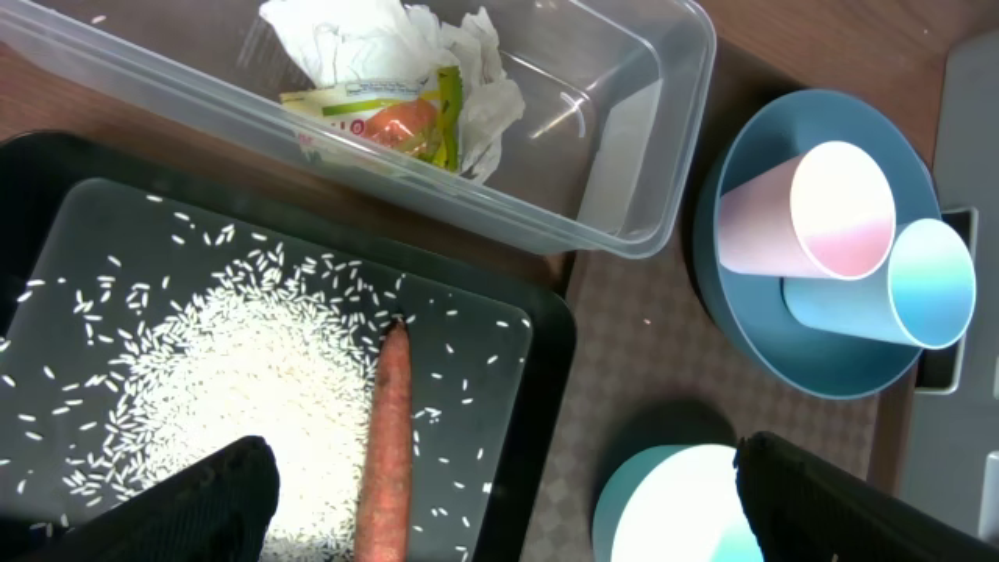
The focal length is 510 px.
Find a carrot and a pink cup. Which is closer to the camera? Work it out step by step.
Carrot: pixel (383, 512), depth: about 25.0 cm
Pink cup: pixel (834, 203), depth: about 29.9 cm
Comparison: 25.0 < 29.9
Closer to the camera: carrot
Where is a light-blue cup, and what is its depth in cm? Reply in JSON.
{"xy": [907, 306], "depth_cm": 31.5}
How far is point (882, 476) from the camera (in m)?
0.382
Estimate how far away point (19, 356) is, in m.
0.229
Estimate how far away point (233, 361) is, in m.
0.255
